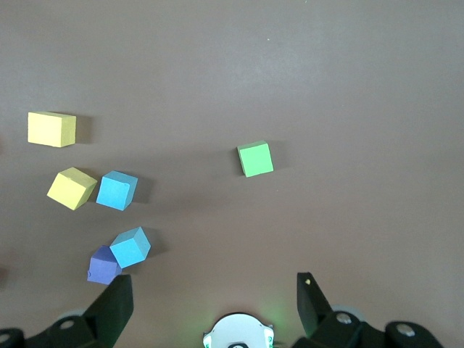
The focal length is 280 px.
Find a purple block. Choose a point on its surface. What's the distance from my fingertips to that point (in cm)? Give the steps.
Where the fingertips would meet: at (215, 277), depth: about 16.4 cm
Purple block: at (104, 268), depth: about 62.4 cm
Ahead = object depth - fingertip depth = 62.4 - 16.4 = 46.0 cm
Right of the fingertips: about -28.0 cm
Down from the fingertips: about 15.0 cm
Total distance = sqrt(ahead^2 + right^2 + down^2) = sqrt(46.0^2 + (-28.0)^2 + 15.0^2) = 55.9 cm
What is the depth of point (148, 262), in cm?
69.0
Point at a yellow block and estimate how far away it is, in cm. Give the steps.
Position in the image: (48, 128)
Edges: (50, 145), (52, 112)
Apparent size = sqrt((52 - 50)^2 + (145 - 112)^2) = 33 px
Actual size: about 6.5 cm
Depth = focal length * actual size / apparent size = 280 * 6.5 / 33 = 55.2 cm
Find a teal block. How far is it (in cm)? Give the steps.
Position in the image: (255, 154)
Edges: (240, 162), (271, 154)
Apparent size = sqrt((271 - 240)^2 + (162 - 154)^2) = 32 px
Actual size: about 6.3 cm
Depth = focal length * actual size / apparent size = 280 * 6.3 / 32 = 55.1 cm
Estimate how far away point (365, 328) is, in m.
0.102
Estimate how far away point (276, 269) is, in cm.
70.4
